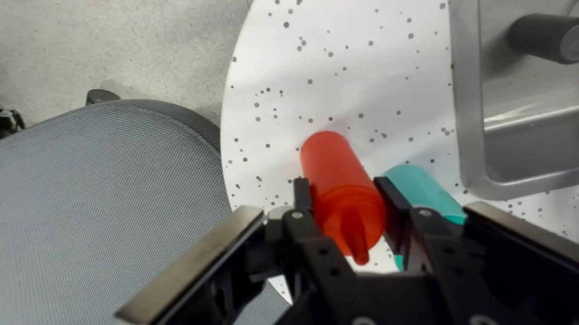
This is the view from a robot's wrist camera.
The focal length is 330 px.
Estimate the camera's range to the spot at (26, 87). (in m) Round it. 0.78 m
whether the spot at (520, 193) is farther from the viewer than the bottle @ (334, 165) yep
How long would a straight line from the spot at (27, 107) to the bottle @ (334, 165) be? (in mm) 917 mm
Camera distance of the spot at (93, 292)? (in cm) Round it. 41 cm
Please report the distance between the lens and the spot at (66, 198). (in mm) 358 mm
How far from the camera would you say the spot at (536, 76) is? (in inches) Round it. 10 in
